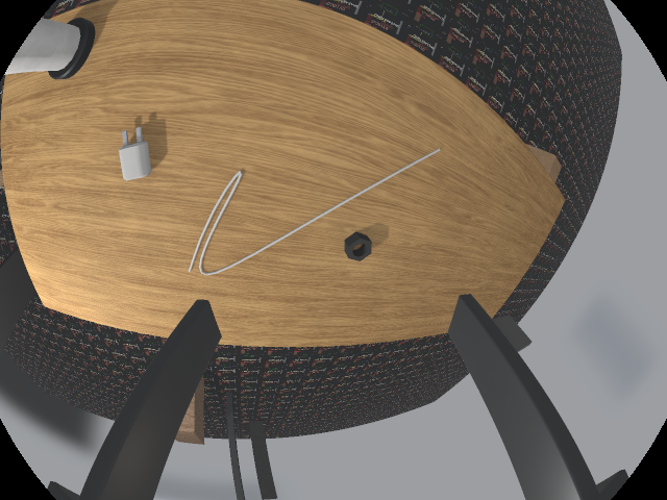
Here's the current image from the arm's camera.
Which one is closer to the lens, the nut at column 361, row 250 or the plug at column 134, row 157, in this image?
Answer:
the plug
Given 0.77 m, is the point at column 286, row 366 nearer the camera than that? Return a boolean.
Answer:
false
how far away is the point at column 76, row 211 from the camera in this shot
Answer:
roughly 0.197 m
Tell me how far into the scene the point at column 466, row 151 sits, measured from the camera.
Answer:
roughly 0.330 m
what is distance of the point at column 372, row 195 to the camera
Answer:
roughly 0.334 m
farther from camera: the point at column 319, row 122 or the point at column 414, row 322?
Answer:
the point at column 414, row 322
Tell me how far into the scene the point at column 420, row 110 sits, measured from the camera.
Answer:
roughly 0.275 m
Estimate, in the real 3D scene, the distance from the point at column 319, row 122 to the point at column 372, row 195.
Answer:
roughly 0.132 m
